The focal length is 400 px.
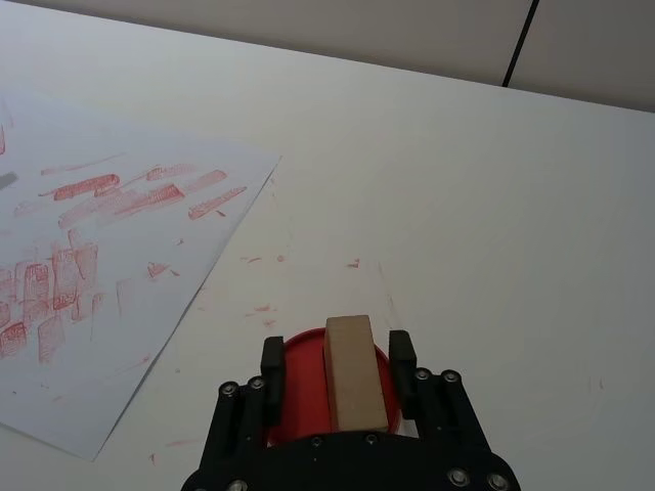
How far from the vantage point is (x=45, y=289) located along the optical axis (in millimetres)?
235

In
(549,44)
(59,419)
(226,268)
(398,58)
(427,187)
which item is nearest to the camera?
(59,419)

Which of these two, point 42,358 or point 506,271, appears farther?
point 506,271

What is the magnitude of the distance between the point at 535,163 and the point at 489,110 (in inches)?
2.54

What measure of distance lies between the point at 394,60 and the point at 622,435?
337 millimetres

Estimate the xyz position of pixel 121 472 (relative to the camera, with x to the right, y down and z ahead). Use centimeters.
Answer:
(-9.5, 10.4, 18.2)

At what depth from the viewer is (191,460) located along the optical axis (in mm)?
185

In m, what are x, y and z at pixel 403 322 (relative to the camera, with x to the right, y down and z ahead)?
(0.043, 0.044, 0.231)

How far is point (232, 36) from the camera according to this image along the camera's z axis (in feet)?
1.363

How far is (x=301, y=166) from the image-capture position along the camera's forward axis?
0.299 metres

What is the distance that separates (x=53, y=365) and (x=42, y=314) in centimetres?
3.4

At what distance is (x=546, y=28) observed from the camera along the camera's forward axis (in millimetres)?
323

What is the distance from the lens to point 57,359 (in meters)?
0.211

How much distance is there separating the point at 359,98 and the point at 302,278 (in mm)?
179

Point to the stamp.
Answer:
(354, 370)

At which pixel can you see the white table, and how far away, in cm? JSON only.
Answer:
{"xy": [490, 206], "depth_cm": 28.2}

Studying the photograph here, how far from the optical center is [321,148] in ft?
1.014

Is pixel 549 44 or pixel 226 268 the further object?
pixel 549 44

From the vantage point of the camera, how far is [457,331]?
0.229 m
